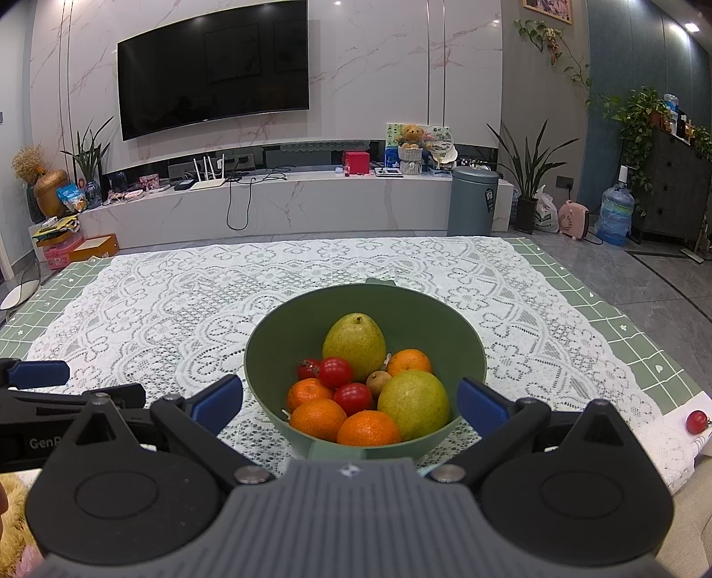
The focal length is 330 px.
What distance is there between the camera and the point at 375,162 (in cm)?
192.7

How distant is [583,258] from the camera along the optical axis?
5.288ft

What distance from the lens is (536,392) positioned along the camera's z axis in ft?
1.021

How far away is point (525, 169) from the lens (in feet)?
5.874

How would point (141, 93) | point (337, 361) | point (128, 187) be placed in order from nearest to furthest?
point (337, 361), point (141, 93), point (128, 187)

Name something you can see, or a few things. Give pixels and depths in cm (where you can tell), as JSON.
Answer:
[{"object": "green bowl", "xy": [267, 351], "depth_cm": 29.0}, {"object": "small brown fruit", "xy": [379, 379]}, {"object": "grey bin", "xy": [474, 201], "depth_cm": 155.5}]

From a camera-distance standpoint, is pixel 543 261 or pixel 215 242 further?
pixel 215 242

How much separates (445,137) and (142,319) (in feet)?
6.258

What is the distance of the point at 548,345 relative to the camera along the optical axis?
373mm

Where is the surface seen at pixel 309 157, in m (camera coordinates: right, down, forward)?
(-0.256, -0.871, 1.915)

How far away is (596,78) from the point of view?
1504mm

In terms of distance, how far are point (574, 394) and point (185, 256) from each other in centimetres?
70.3

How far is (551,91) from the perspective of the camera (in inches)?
63.98

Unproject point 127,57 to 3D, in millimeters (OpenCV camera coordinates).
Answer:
(-1384, -1503, 1288)

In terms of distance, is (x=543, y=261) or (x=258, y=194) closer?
(x=543, y=261)

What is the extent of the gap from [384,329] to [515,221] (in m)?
1.922

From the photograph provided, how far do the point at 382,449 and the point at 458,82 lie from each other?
213.0 centimetres

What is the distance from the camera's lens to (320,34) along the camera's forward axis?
145.6 cm
